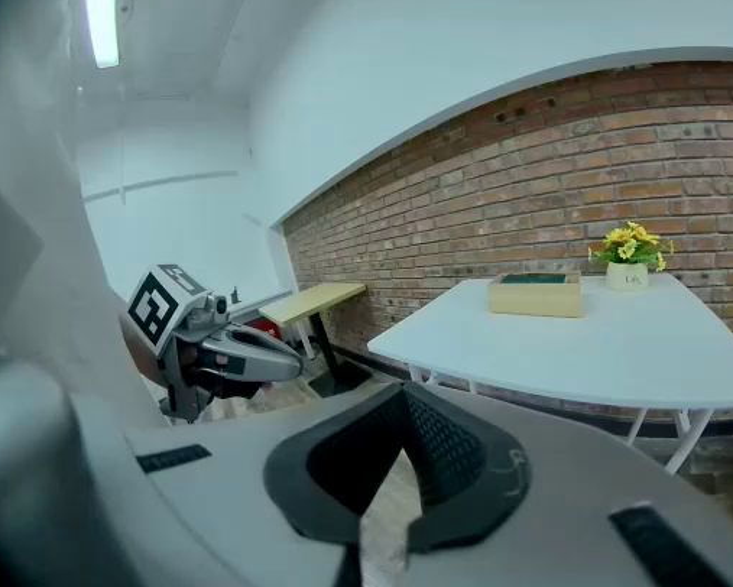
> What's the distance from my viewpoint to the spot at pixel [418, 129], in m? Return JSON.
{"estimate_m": 0.76}
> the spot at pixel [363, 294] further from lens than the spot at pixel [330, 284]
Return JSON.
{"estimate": false}
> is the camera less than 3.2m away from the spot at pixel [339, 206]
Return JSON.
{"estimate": true}
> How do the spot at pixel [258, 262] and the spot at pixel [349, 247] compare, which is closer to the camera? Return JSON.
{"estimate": "spot at pixel [349, 247]"}
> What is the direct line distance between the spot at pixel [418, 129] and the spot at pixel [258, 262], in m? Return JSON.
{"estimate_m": 2.20}
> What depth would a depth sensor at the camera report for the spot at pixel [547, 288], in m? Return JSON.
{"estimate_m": 0.39}
